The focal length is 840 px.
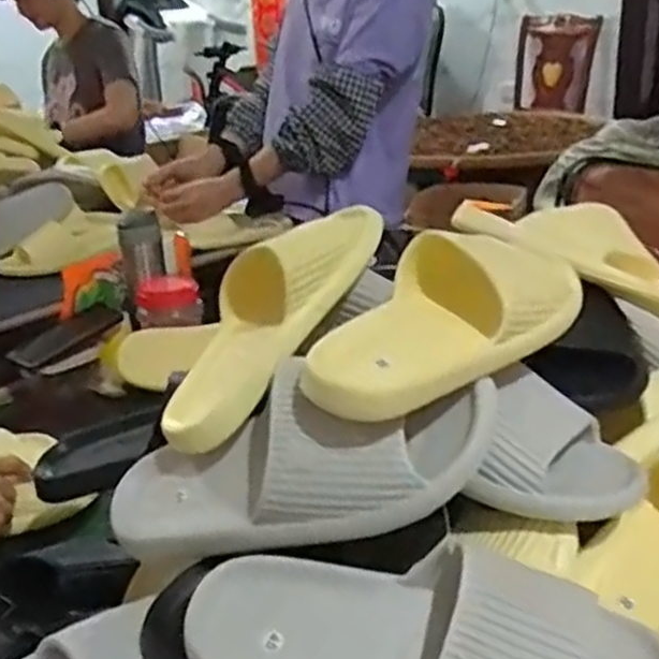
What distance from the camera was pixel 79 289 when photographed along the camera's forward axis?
117.4 centimetres

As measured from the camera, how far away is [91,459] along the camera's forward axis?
29.06 inches

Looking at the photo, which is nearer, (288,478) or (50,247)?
(288,478)

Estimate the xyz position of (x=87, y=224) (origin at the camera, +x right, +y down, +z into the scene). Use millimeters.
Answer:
(-405, -175, 1379)

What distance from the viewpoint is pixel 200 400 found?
1.992 ft

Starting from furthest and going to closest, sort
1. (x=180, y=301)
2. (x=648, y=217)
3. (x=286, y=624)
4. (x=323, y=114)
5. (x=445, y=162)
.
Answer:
1. (x=445, y=162)
2. (x=648, y=217)
3. (x=323, y=114)
4. (x=180, y=301)
5. (x=286, y=624)

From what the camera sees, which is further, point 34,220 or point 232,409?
point 34,220

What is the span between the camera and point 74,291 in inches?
46.00

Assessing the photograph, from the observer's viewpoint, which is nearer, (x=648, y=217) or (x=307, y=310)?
(x=307, y=310)

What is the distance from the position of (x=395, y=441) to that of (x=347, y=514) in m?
0.05

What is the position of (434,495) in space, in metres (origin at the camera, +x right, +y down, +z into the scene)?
(0.063, 0.100, 0.515)

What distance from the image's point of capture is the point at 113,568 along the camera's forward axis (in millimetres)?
720

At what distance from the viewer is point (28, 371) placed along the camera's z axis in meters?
1.12

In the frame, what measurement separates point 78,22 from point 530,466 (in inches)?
76.54

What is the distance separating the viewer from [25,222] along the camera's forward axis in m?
1.37

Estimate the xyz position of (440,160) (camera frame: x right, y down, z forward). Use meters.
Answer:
(0.377, -0.575, 2.851)

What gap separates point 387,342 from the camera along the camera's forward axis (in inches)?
21.81

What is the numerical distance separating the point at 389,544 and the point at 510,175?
2.34 m

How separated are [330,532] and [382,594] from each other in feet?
0.16

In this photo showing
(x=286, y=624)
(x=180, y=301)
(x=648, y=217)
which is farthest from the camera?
(x=648, y=217)

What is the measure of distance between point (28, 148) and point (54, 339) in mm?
569

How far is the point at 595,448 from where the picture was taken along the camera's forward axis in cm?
61.7

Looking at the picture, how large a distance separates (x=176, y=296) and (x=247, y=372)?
0.53 m
